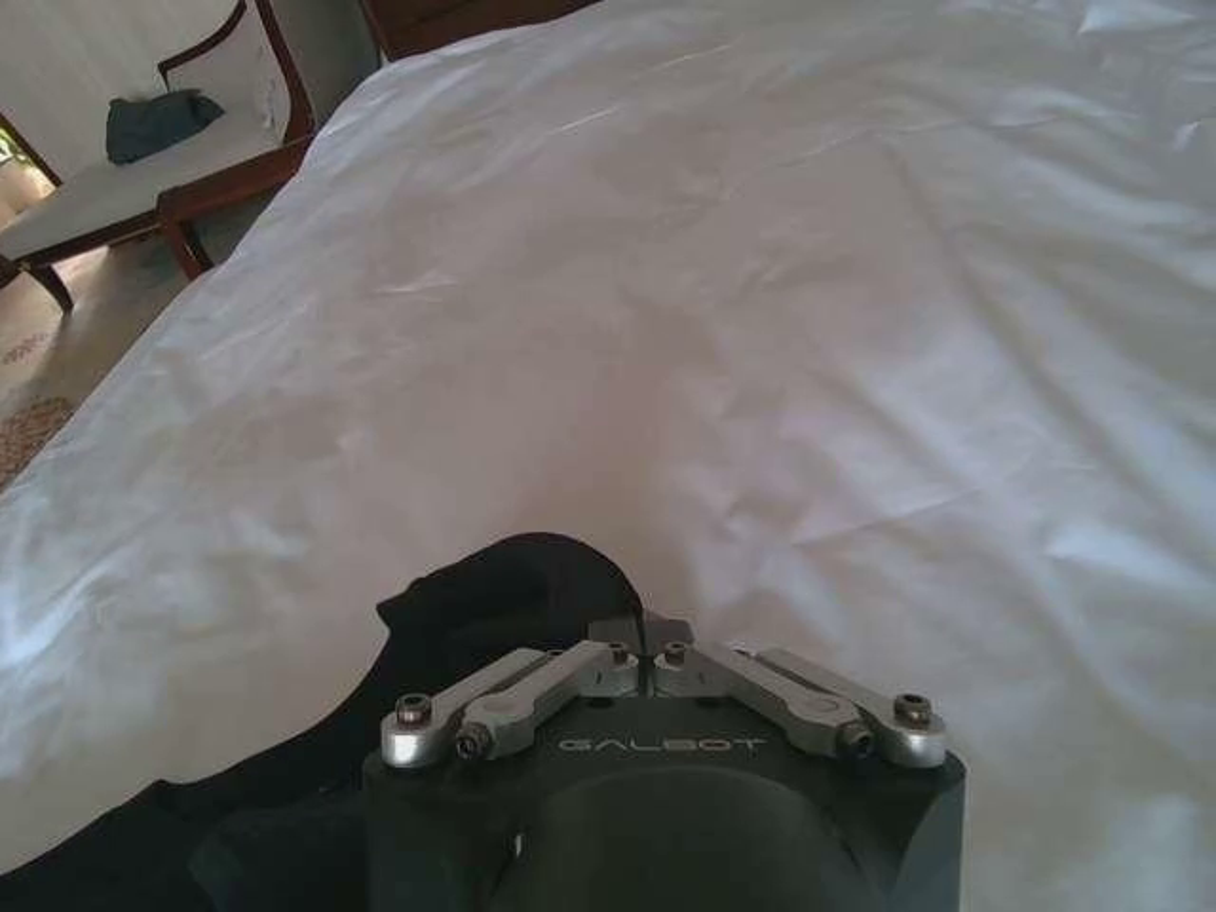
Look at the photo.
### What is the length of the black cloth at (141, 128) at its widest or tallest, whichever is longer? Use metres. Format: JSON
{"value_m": 0.43}

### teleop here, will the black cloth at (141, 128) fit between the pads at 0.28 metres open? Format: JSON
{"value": true}

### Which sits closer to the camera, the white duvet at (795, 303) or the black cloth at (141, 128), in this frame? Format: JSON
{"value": "white duvet"}

